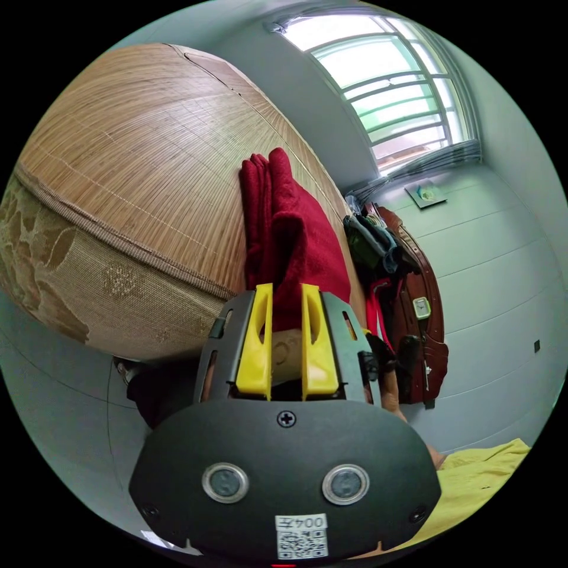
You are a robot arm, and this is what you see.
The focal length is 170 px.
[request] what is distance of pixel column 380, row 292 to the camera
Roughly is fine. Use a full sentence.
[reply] The camera sees pixel column 380, row 292 at a depth of 124 centimetres.
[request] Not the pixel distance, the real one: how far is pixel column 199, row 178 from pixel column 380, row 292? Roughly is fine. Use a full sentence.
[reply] distance from pixel column 199, row 178 to pixel column 380, row 292 is roughly 139 centimetres
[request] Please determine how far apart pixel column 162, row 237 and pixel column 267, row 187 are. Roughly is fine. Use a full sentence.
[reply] The distance separating pixel column 162, row 237 and pixel column 267, row 187 is roughly 20 centimetres.
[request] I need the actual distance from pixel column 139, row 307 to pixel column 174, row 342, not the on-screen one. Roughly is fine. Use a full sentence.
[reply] Pixel column 139, row 307 and pixel column 174, row 342 sit about 7 centimetres from each other.
